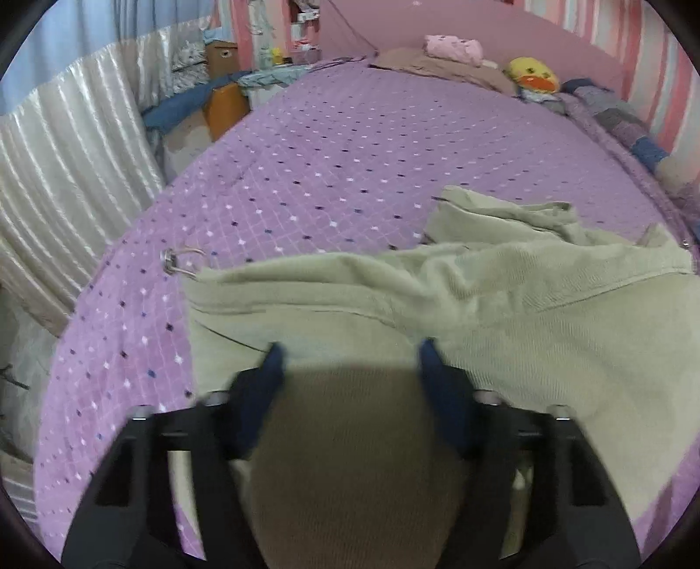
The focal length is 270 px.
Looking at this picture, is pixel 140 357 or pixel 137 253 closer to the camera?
pixel 140 357

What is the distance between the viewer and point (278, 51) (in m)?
1.225

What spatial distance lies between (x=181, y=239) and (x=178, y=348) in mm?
154

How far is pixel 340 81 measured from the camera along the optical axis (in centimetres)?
75.1

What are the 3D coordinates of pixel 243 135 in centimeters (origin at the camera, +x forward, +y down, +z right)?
(48.6, -30.8, -22.6)

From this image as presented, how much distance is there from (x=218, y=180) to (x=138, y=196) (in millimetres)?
980

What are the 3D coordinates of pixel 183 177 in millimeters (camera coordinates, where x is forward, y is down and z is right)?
(407, -189, -308)

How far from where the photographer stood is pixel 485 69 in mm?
923

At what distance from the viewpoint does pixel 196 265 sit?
26.4cm

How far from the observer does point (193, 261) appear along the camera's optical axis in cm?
26.7

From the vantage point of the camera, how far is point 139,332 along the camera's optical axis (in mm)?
211

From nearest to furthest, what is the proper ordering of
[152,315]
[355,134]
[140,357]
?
[140,357] → [152,315] → [355,134]

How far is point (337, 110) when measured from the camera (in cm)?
54.3

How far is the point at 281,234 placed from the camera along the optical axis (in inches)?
11.67

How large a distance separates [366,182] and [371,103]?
0.381 meters

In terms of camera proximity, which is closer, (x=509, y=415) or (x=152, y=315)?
(x=509, y=415)

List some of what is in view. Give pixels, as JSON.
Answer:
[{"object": "khaki garment", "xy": [525, 315]}]

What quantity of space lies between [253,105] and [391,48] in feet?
2.825
